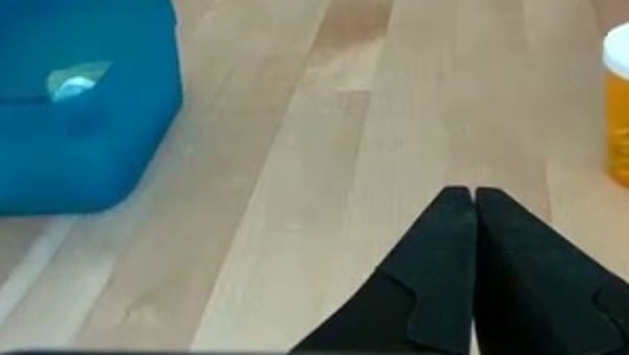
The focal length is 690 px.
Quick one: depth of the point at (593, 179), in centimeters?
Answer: ~31.1 centimeters.
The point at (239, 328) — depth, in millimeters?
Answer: ~276 millimeters.
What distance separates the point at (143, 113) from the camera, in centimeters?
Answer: ~36.1 centimeters.
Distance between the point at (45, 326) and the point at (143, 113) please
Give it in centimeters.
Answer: ~11.5 centimeters.
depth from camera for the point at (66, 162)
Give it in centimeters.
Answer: ~32.8 centimeters.
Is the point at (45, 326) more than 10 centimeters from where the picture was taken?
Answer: Yes.
